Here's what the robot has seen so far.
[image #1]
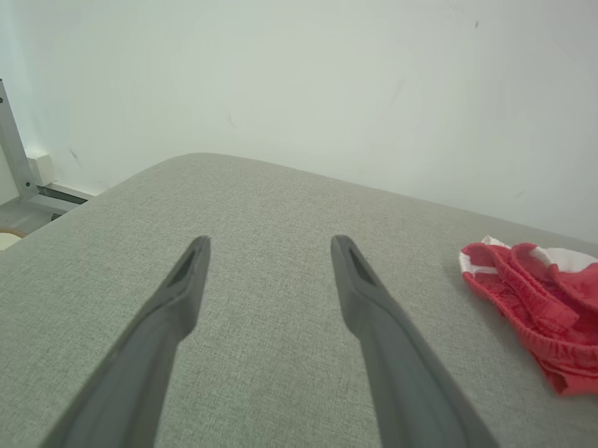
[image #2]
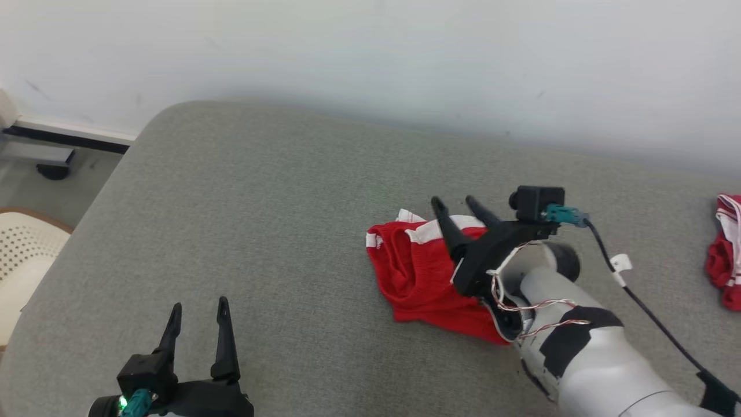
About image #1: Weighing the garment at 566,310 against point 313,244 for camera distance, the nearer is the garment at 566,310.
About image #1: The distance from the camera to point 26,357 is 17.2 centimeters.
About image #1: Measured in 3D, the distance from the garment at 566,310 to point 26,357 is 36.7 centimeters.
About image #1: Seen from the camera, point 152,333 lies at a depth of 6.5 centimeters.
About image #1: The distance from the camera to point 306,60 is 57.3 centimeters.
